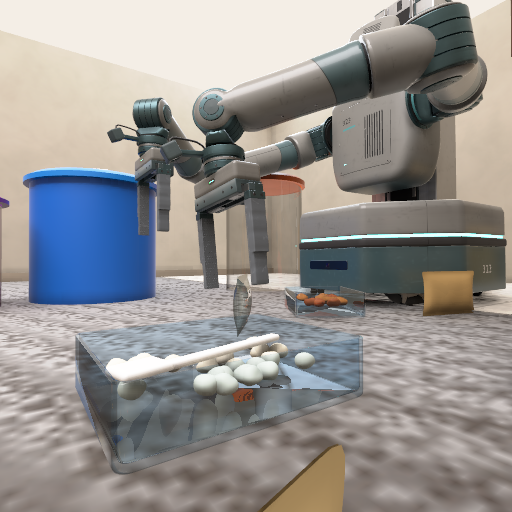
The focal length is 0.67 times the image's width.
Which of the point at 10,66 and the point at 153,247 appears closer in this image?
the point at 153,247

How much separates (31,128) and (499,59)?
8.278 ft

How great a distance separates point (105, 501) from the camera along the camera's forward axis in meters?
0.166

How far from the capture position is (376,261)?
851 millimetres

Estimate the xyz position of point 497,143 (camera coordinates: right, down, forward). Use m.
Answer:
(1.123, -0.523, 1.631)

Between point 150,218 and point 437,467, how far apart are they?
1.018 meters

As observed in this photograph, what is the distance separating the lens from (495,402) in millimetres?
279

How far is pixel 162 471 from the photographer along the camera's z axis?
0.623 ft

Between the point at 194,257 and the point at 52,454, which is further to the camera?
the point at 194,257

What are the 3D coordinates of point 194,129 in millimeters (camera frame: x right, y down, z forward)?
(-472, -971, 2691)

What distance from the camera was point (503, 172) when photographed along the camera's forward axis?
1.610m

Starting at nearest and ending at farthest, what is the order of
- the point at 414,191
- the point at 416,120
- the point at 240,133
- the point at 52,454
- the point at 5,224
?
the point at 52,454, the point at 240,133, the point at 416,120, the point at 414,191, the point at 5,224

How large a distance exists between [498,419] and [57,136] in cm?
253.4

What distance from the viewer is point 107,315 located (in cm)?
74.0

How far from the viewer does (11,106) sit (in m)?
2.046

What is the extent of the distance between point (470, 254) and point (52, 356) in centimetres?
86.6

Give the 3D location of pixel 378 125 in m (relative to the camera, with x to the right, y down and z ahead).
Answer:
(0.346, -0.369, 0.991)

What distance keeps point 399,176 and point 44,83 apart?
2.219 meters

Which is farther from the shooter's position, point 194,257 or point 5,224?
point 194,257

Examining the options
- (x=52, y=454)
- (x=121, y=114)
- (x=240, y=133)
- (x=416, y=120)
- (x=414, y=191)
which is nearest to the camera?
(x=52, y=454)

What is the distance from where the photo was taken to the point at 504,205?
160.6 centimetres

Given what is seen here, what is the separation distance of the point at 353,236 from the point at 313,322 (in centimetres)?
32.8

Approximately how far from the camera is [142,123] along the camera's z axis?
2.557 ft
